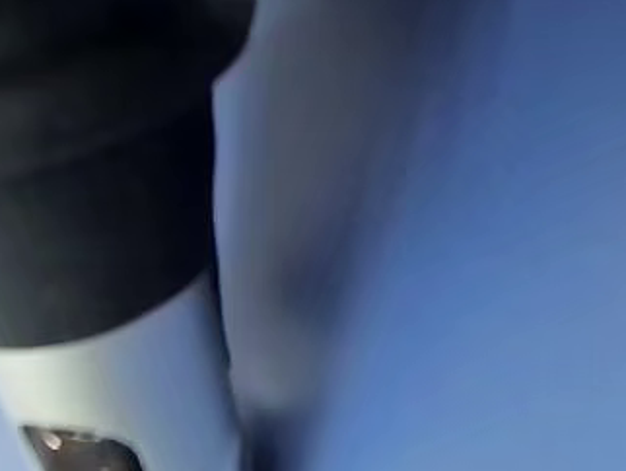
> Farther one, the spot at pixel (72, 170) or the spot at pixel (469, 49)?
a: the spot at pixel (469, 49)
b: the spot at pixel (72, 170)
a
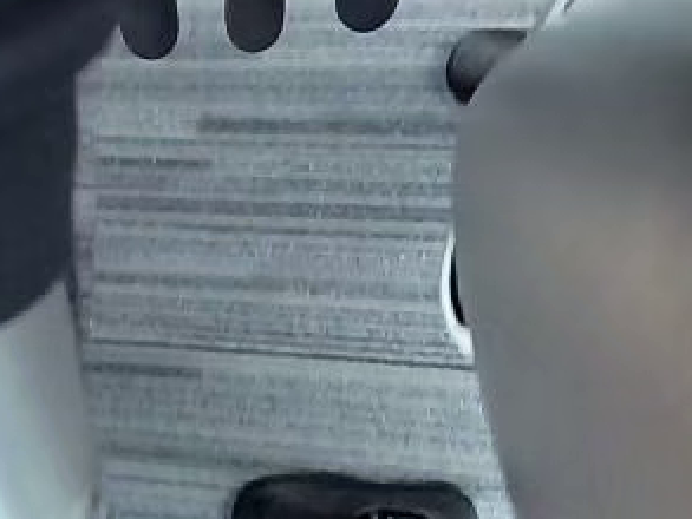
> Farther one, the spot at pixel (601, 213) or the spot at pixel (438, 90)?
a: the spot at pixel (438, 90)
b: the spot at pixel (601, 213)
a
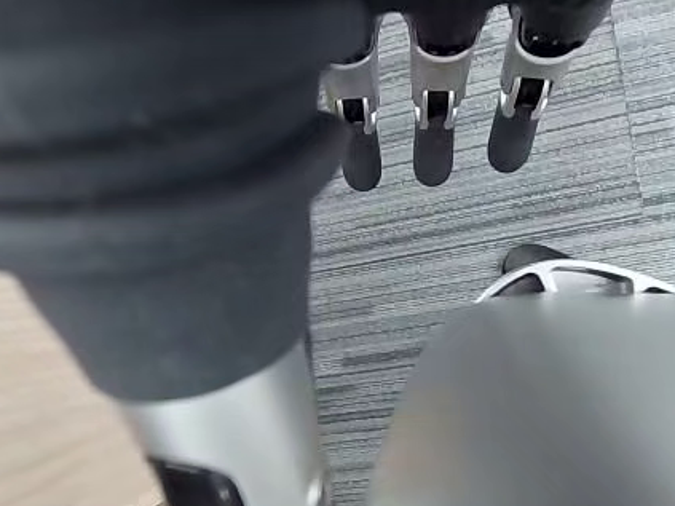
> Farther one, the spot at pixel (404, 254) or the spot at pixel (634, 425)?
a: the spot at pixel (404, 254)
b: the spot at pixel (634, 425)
a
